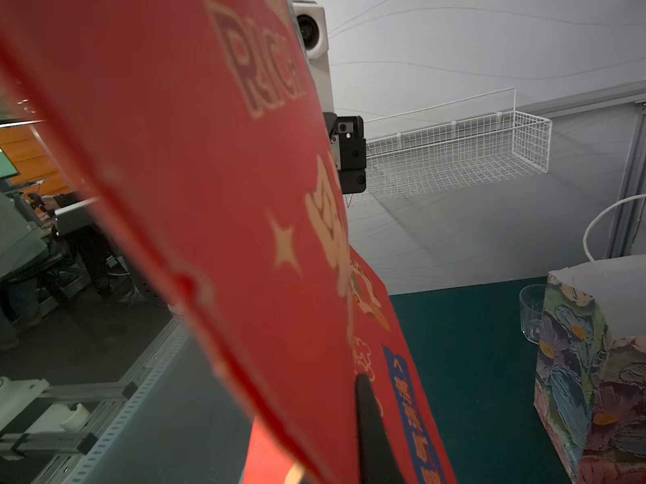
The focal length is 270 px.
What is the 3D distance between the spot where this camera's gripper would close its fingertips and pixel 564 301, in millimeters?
373

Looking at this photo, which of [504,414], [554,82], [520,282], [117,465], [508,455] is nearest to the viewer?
[508,455]

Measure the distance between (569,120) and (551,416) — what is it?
0.542 m

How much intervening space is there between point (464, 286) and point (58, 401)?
1.105 meters

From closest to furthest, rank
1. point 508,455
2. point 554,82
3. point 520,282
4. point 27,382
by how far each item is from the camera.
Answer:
1. point 508,455
2. point 554,82
3. point 520,282
4. point 27,382

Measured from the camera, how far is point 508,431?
0.428m

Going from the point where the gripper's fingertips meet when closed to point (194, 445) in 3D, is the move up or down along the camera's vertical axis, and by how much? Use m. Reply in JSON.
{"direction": "down", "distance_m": 0.322}

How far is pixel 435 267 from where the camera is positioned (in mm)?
738

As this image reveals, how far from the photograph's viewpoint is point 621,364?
9.75 inches

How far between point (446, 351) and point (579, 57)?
616mm

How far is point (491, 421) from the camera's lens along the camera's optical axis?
0.448 m

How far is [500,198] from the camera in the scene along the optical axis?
625mm

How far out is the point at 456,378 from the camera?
52.6cm

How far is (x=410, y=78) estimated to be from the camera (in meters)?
0.553

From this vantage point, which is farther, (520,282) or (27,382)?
(27,382)

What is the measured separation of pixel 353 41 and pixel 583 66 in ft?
1.504

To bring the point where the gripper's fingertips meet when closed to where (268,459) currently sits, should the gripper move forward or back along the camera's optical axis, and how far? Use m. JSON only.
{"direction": "back", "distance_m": 0.030}

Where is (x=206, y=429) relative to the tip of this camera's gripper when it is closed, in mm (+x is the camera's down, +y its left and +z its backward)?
(308, 244, -492)

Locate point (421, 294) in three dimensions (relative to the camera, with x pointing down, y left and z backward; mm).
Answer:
(136, -279, -741)

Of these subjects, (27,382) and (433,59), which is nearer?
(433,59)

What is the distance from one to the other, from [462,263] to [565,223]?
257mm

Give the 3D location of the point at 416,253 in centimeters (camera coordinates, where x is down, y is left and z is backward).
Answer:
(2.8, -26.1, -72.8)

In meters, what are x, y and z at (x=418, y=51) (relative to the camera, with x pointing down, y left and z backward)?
(-0.363, -0.196, -0.530)

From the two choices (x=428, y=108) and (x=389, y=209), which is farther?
(x=389, y=209)

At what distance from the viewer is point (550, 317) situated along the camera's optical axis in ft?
1.150

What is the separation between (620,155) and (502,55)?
34.7cm

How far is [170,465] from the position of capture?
54.9 cm
